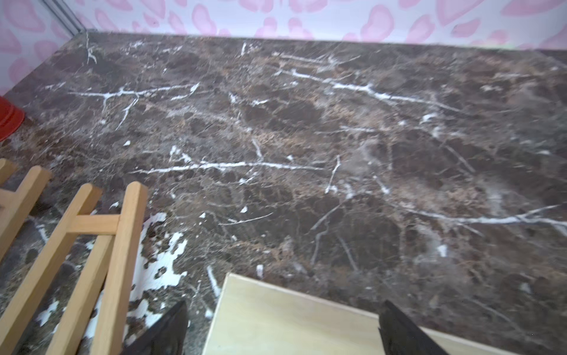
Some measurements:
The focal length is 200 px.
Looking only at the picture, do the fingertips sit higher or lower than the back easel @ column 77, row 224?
lower
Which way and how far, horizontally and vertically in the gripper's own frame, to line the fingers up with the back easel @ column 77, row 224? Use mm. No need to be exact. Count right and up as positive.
-238, -58
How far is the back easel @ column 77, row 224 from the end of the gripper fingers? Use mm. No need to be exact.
271
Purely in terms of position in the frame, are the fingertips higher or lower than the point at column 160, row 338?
higher
